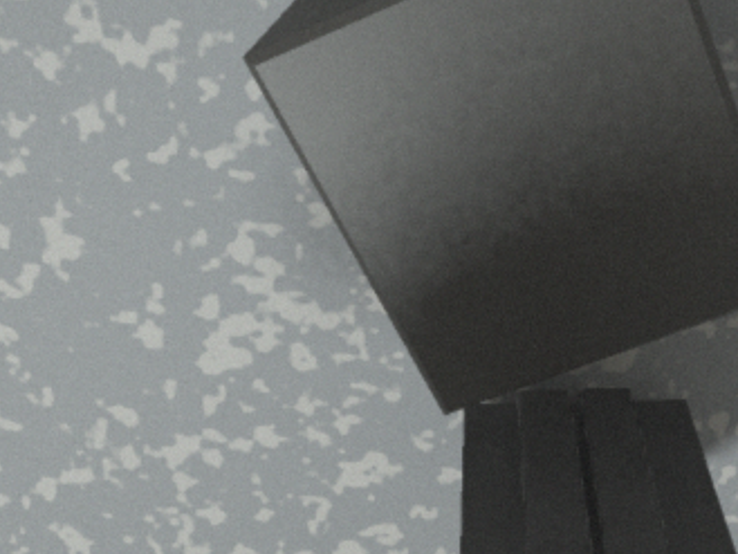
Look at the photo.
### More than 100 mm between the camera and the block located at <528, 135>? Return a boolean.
false

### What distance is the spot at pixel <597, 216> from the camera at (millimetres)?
75

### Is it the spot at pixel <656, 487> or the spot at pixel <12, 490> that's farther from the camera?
spot at pixel <12, 490>

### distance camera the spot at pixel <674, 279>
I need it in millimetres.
77

